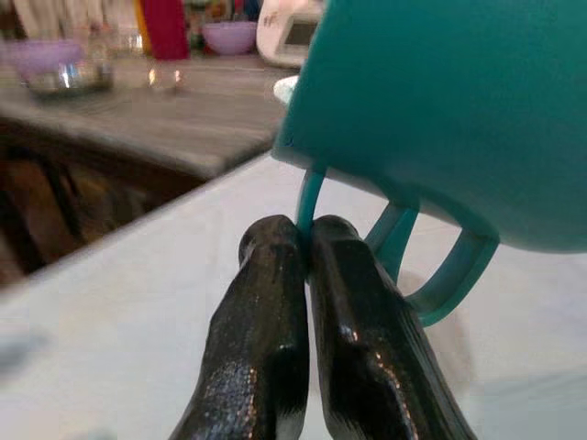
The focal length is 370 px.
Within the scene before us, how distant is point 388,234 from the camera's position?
0.111 meters

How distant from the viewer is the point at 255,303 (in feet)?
0.207

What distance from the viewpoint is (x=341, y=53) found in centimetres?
6.9

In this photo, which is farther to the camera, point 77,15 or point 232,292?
point 77,15

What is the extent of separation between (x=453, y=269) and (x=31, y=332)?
20.7cm

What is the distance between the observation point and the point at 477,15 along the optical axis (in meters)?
0.063

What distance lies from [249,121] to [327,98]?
0.397 metres

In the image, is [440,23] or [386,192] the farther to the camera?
[386,192]

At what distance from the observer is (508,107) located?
0.226 feet

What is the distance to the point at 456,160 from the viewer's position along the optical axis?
0.257 ft

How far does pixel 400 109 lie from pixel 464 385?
13.5cm

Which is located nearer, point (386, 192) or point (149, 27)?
point (386, 192)

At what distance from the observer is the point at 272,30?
0.740 meters

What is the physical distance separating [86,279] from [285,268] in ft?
0.654

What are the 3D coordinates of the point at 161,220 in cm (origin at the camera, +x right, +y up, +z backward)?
(-9.9, -0.5, -27.8)

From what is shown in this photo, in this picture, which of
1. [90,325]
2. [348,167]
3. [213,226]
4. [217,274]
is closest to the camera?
[348,167]

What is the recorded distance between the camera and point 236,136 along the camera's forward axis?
41.7cm

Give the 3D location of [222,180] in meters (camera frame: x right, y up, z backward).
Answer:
(-0.063, 0.031, -0.332)

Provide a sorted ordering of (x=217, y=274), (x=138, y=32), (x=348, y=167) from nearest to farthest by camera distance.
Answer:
(x=348, y=167) → (x=217, y=274) → (x=138, y=32)

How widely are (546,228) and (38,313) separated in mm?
239

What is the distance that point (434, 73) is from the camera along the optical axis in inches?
2.67

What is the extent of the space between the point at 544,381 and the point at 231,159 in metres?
0.309

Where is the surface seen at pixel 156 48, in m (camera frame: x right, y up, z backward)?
(-0.316, 0.386, -0.852)
